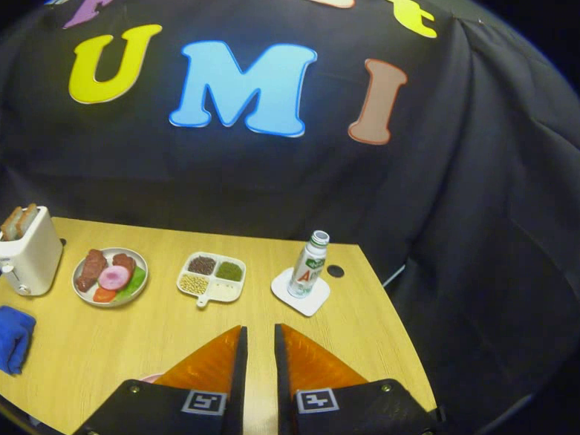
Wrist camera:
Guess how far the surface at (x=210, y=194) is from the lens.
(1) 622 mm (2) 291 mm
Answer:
(1) 622 mm
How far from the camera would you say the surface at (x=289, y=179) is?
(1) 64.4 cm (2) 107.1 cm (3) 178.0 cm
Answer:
(1) 64.4 cm
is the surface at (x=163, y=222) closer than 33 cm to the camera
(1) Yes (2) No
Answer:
(2) No
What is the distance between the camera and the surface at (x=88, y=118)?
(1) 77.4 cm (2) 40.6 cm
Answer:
(2) 40.6 cm
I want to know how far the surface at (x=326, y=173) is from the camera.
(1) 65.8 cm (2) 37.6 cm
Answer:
(1) 65.8 cm
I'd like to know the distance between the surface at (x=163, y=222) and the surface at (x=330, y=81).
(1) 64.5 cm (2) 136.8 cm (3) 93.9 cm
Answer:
(1) 64.5 cm
